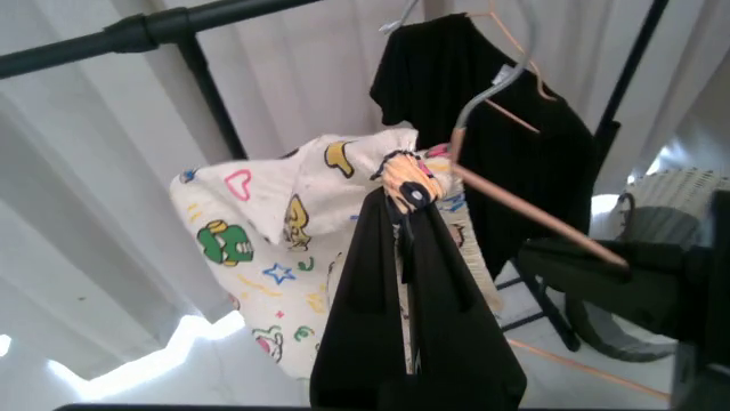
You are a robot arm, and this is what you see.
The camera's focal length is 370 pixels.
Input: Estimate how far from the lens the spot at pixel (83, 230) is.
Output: Approximately 43.0 in.
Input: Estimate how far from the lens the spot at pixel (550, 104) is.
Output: Approximately 22.6 in.
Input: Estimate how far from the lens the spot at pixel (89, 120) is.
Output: Approximately 33.9 in.
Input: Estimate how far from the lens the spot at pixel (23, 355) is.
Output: Approximately 51.1 in.
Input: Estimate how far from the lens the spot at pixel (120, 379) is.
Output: Approximately 48.3 in.
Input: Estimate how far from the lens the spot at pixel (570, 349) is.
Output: Approximately 43.5 in.
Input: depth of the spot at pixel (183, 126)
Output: Approximately 36.3 in.
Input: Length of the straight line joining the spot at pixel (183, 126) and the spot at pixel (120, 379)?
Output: Approximately 36.2 in.
